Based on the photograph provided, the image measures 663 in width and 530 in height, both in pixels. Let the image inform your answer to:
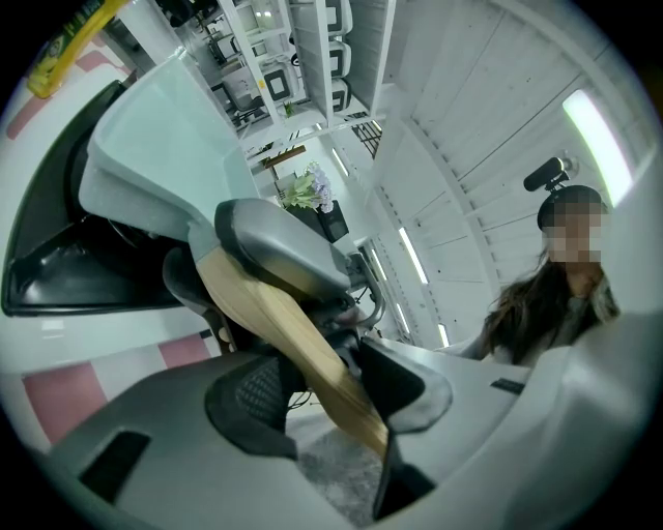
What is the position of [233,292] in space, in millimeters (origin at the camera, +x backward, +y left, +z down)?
(-84, 59, 16)

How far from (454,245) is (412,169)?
150.9 cm

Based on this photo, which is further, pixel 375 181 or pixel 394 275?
pixel 394 275

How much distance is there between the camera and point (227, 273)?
0.084 m

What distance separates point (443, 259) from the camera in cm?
262.3

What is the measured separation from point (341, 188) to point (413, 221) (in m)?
2.505

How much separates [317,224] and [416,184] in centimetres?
243.5

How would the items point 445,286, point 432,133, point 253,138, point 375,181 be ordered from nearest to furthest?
point 253,138
point 432,133
point 445,286
point 375,181

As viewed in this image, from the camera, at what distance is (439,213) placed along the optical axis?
2245 mm

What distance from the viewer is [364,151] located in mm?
3923

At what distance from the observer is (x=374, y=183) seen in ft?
11.824

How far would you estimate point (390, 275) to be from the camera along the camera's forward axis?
483.7 cm

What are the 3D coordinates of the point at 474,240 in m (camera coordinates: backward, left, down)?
(-1.538, -1.777, -0.305)

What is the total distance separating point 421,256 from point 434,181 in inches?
69.87

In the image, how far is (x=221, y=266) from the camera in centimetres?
8.4

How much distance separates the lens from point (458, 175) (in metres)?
1.541

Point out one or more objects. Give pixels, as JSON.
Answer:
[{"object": "handle", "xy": [300, 342]}, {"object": "pan", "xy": [154, 135]}]

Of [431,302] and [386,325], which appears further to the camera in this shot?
[386,325]
